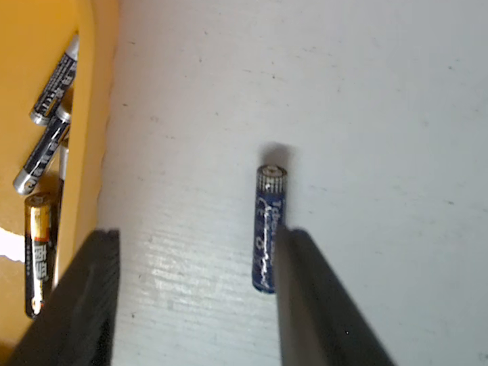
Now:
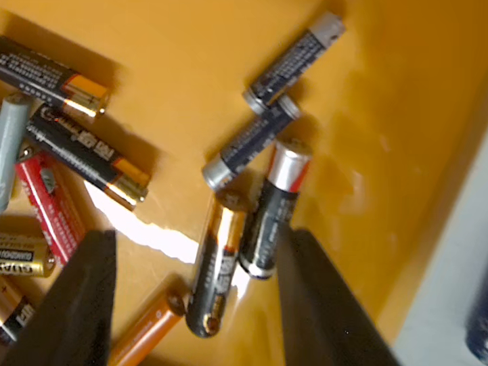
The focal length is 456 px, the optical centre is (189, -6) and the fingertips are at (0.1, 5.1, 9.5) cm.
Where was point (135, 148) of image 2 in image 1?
out of view
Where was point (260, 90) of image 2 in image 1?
[39, 107]
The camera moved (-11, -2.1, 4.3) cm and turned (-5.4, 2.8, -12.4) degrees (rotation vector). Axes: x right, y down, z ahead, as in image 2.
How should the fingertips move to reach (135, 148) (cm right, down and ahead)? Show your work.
Same point in image 1: out of view, so can't triangulate
Depth by eye ≈ 17.8 cm
Right of the camera ≈ -2.1 cm
Down from the camera ≈ 5.6 cm
Offset = (right, down, depth) - fingertips = (-2.1, 5.6, 17.8) - (0.1, 5.1, 9.5) = (-2.2, 0.5, 8.3) cm
Is that point where the fingertips would close? no
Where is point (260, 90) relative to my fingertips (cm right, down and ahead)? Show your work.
Same point in image 1: (39, 107)
Lens distortion: small
Corrected for the turn = (39, 107) rotated by (5.4, -2.8, 12.4) degrees = (0, 27)
Shift in x = 0 - 260 = -260 px
Pixels from centre = 0 - 189 = -189 px
Depth = (focal length * move right - pixels from centre * move ahead) / shift = (456 * (-11) - (-189) * 4.3) / (-260) = (-5016 - (-812.7)) / (-260) = -4203.3 / (-260) = 16.2 cm
Right of the camera ≈ 2.5 cm
Down from the camera ≈ 3.2 cm
Offset = (right, down, depth) - fingertips = (2.5, 3.2, 16.2) - (0.1, 5.1, 9.5) = (2.4, -1.9, 6.7) cm
Is that point where the fingertips would close? no
